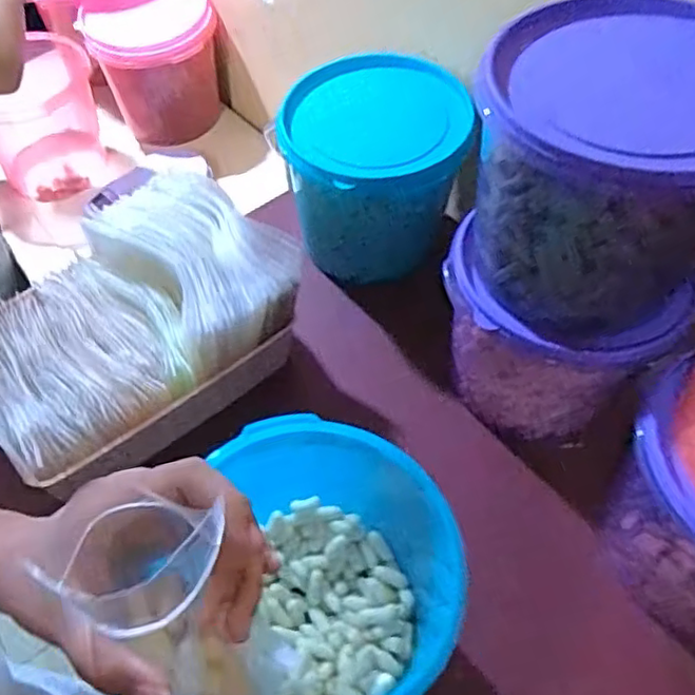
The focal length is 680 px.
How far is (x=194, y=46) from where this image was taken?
1022mm

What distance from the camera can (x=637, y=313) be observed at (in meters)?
0.54

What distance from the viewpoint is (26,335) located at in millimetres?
673

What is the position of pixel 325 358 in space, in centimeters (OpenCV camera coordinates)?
(-3.2, 1.2, 83.7)

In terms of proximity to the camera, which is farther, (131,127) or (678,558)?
(131,127)

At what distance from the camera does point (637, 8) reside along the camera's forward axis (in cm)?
52.1

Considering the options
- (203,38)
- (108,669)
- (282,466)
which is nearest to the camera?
(108,669)

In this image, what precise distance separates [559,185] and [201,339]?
34.6 centimetres

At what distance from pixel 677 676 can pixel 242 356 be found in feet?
1.51

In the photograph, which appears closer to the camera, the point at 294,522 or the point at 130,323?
the point at 294,522

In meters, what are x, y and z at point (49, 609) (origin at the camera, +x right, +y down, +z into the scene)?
(-0.122, 0.106, 0.266)

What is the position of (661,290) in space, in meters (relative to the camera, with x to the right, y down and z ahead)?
(0.225, -0.042, 0.516)

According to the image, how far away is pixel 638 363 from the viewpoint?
58.1 cm

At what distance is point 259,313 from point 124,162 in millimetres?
625

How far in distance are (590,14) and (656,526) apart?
40.8 cm

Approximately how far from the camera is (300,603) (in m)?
0.60

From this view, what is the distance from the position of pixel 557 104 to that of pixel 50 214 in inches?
35.56

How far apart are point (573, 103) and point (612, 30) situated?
93 millimetres

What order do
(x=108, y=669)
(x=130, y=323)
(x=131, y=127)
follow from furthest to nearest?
(x=131, y=127)
(x=130, y=323)
(x=108, y=669)

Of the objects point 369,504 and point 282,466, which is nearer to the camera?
point 282,466

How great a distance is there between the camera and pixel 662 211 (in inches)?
18.02

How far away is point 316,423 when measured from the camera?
1.707 ft

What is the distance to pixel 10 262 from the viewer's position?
3.285 feet
